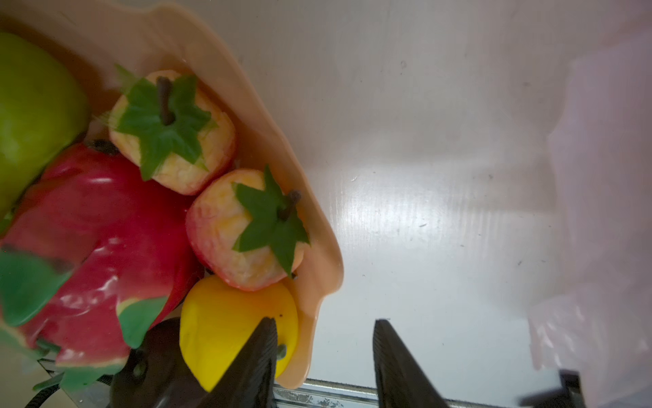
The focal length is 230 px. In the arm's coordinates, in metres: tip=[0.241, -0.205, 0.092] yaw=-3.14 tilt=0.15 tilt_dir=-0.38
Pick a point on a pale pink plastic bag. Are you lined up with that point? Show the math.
Pale pink plastic bag: at (589, 326)
Spot straight below the gripper: (340, 226)
Offset right in the image ≈ 0.185 m
Offset up in the image ≈ -0.061 m
Image right, in the arm's axes = (cos(yaw), sin(yaw)) = (cos(-3.14), sin(-3.14)) = (-1.000, -0.002)
Image up, in the arm's axes = (-sin(yaw), cos(yaw)) = (0.002, -1.000)
Move = offset right × image right + offset up × image up = 0.185 × (-1.000, -0.002) + (-0.061) × (0.002, -1.000) = (-0.185, 0.061) m
New position = tip + move = (0.241, -0.205) + (-0.185, 0.061) = (0.056, -0.144) m
Distance to move = √((-0.185)² + 0.061²) = 0.195 m
Lined up (within 0.02 m)? 0.195 ≥ 0.02, so no
